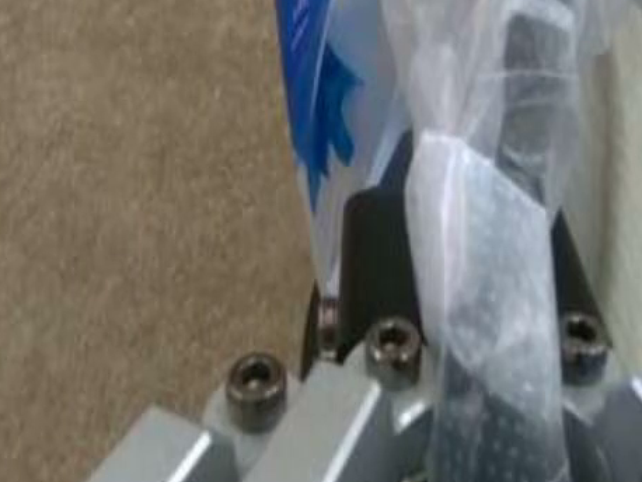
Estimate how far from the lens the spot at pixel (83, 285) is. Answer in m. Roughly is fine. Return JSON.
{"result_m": 0.40}
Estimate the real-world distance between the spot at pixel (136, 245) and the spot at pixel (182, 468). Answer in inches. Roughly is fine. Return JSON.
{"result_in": 13}
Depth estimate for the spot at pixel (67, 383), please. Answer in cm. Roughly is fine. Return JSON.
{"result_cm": 38}
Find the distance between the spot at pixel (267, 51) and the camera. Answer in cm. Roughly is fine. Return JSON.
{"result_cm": 44}
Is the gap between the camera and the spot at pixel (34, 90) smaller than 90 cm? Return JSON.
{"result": true}
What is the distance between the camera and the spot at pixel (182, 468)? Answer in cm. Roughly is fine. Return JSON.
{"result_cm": 8}
